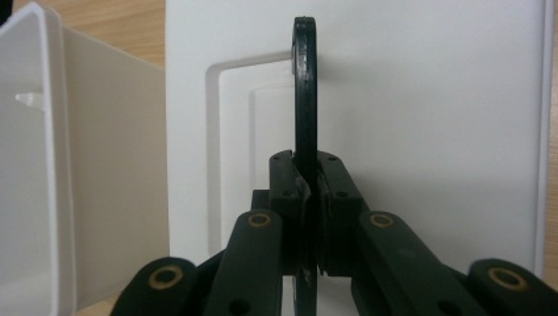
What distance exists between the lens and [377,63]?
0.542ft

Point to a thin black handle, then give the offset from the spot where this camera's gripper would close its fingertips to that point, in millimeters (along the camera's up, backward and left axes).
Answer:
[304,92], offset (27, 23, 1)

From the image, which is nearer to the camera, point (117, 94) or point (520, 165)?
point (520, 165)

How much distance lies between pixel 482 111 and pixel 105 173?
0.251m

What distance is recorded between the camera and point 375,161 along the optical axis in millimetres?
168

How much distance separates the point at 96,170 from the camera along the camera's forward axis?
216 mm

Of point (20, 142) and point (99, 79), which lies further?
point (20, 142)

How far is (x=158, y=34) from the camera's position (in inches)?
13.07

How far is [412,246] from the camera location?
0.062 m

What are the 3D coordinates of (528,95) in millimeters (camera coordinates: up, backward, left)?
(30, -138, -122)

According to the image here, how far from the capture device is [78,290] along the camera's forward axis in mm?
196

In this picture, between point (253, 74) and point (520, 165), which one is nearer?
point (520, 165)

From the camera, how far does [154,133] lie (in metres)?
0.280

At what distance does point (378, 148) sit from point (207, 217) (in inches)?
5.10

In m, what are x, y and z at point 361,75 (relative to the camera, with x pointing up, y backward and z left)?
(0.049, -0.169, -0.049)

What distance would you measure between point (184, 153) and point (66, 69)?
0.335ft

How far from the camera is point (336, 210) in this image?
0.075 m

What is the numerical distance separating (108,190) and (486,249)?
0.250 meters
